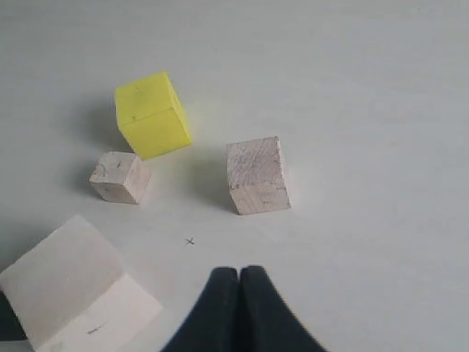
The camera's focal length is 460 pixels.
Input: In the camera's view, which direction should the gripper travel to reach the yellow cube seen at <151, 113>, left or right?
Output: left
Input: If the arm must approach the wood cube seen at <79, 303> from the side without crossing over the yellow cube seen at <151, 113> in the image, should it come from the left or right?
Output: left
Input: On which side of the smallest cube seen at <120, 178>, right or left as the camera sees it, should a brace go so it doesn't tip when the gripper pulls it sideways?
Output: right
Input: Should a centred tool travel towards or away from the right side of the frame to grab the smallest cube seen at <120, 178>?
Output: away from
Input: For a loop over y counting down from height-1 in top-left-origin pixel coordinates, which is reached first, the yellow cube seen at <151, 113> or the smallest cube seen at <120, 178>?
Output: the smallest cube
